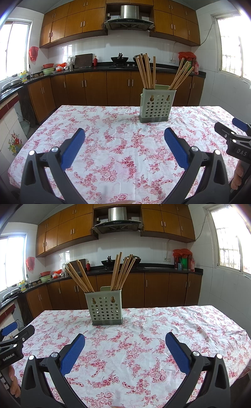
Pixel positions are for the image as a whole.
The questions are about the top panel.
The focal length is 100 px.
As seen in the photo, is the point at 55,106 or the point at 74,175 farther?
the point at 55,106

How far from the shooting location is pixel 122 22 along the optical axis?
1.160 meters

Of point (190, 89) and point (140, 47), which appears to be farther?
point (140, 47)

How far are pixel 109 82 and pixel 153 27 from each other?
51.16 inches

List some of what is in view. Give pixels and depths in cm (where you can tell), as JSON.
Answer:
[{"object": "steel range hood", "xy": [128, 17]}, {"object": "black wok", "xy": [119, 59], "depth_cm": 142.2}, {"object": "sink tap", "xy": [29, 71]}, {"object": "holder", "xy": [157, 104], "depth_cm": 34.1}, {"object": "dark counter", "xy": [100, 68], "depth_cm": 145.1}]

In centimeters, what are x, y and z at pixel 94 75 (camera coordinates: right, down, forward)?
(-46.8, -41.1, 137.9)

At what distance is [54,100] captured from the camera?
60.24 inches

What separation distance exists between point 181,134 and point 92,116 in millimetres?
369

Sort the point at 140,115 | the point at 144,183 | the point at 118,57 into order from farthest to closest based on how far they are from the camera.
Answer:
the point at 118,57 > the point at 140,115 > the point at 144,183

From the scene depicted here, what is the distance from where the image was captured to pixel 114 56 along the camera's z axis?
177.4cm

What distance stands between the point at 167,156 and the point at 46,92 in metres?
1.863

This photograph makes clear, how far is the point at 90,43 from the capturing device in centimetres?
165.1

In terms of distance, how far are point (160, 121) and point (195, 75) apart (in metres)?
1.644

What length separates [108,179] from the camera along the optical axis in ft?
0.524

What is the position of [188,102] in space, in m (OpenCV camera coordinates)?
(1.237, -0.001, 1.591)

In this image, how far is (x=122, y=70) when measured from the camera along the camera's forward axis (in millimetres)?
1369

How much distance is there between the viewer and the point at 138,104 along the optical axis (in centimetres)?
159.2

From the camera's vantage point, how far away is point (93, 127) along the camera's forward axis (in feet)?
1.095
